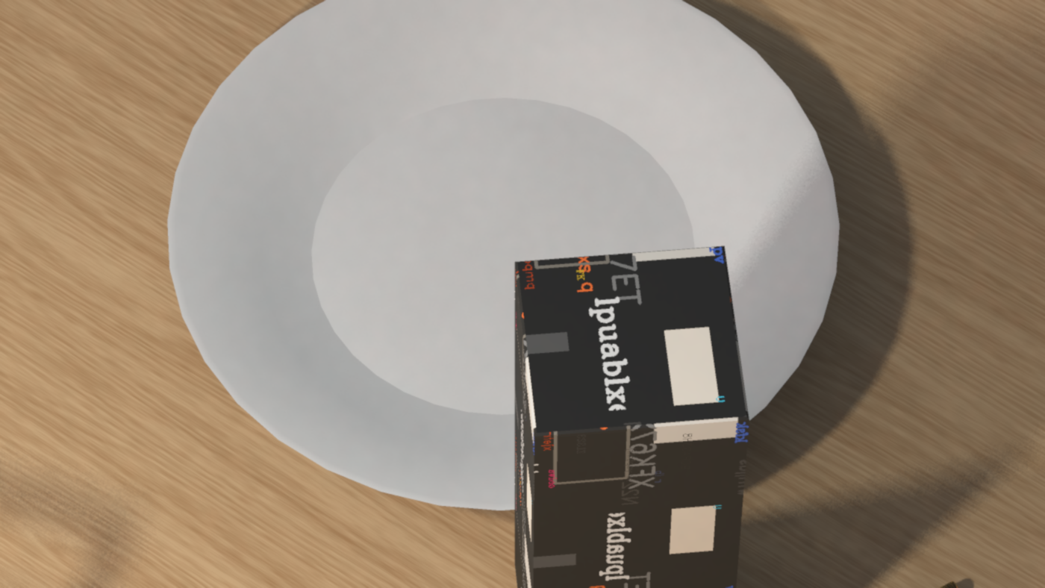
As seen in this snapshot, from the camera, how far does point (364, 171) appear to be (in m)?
1.839

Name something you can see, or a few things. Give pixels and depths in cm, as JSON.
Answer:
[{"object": "plate", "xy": [459, 174], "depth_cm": 183.8}]

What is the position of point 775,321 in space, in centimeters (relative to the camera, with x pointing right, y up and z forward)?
(9.6, -1.1, 178.4)

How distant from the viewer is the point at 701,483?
1.574m

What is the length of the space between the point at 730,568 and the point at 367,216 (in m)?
0.274

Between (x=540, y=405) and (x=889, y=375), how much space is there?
280 millimetres

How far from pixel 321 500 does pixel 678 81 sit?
0.757 feet

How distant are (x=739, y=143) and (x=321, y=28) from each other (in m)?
0.172

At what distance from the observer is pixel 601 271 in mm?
1575

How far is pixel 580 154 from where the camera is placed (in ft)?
6.050

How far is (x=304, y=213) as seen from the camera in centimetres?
182.6

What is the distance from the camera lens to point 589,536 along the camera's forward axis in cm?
159.6

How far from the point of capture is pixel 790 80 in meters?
1.869

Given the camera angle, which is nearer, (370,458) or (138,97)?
(370,458)

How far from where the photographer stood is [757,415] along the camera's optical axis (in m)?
1.781

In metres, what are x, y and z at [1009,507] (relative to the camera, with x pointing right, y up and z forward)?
(0.183, -0.080, 1.759)
